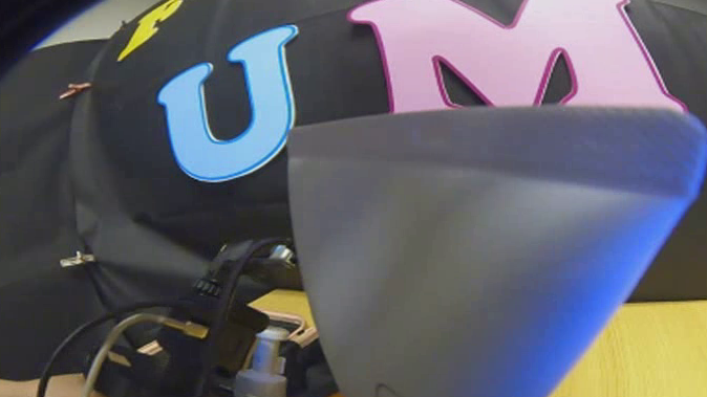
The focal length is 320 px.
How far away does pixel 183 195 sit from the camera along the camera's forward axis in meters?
0.603

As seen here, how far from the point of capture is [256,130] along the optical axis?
1.633 ft

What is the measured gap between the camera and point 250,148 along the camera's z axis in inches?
20.33

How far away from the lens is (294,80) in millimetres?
445

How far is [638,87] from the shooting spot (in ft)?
0.758

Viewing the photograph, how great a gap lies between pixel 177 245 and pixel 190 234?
4.9 cm

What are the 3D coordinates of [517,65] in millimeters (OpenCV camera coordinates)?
(172, -197, 304)

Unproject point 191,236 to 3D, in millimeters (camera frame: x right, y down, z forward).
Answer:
(-373, 66, 642)

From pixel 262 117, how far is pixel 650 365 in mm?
661

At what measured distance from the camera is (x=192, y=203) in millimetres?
617

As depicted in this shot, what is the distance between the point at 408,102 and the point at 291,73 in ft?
0.651

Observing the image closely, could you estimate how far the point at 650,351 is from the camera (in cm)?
19.8

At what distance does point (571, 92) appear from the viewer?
11.09 inches

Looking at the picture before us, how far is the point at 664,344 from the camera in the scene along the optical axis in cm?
19.5

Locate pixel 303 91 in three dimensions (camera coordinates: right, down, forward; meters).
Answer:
(-0.082, -0.188, 0.444)

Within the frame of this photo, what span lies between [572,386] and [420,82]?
1.424 feet

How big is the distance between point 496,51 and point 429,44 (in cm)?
8.2

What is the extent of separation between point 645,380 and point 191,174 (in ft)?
2.648
